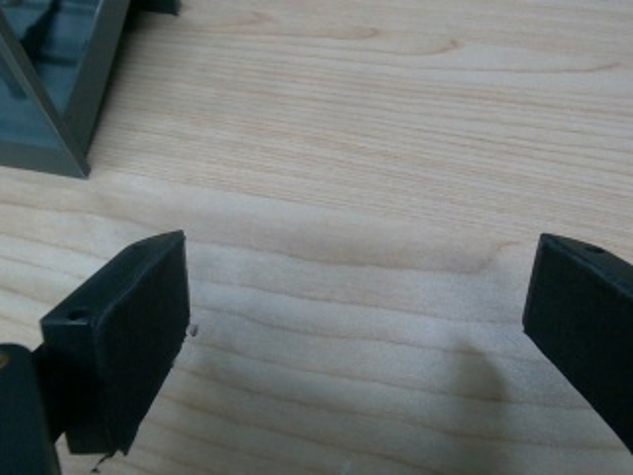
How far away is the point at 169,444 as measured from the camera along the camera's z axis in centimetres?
9.7

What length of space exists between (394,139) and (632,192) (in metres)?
0.079

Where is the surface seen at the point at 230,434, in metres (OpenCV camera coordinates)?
(-0.020, 0.046, 0.099)

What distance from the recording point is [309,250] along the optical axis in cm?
12.5

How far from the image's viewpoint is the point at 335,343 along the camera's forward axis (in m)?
0.111

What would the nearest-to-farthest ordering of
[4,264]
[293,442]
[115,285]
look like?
[115,285] → [293,442] → [4,264]

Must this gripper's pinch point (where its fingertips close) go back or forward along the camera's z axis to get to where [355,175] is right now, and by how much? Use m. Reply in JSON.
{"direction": "forward", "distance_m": 0.028}

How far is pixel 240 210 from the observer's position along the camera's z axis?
0.132 meters

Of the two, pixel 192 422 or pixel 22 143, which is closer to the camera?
pixel 192 422

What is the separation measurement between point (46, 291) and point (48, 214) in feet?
0.086

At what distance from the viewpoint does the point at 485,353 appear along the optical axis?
11.1 cm

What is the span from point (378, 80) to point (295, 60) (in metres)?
0.034

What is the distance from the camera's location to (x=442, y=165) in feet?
0.471

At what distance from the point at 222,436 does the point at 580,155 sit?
0.144 meters

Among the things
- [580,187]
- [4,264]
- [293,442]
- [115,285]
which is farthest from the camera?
[580,187]

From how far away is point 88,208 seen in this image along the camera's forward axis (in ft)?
0.427

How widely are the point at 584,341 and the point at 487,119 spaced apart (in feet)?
0.332

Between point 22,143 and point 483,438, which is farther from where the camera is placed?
point 22,143

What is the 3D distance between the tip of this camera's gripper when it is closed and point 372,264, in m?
0.013

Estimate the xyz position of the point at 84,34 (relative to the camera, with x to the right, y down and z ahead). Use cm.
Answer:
(-7.4, -6.4, 13.5)

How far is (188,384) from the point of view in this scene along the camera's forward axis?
0.104 meters

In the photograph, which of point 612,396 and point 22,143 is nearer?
point 612,396

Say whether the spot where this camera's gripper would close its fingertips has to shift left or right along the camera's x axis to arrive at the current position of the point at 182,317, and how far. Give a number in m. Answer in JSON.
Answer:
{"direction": "left", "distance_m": 0.036}

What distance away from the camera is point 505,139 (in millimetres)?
151

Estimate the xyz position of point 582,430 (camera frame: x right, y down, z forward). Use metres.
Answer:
(0.063, 0.046, 0.101)

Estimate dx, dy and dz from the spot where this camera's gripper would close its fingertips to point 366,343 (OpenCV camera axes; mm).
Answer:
(5, 21, -1)

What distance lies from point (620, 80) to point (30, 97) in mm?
206
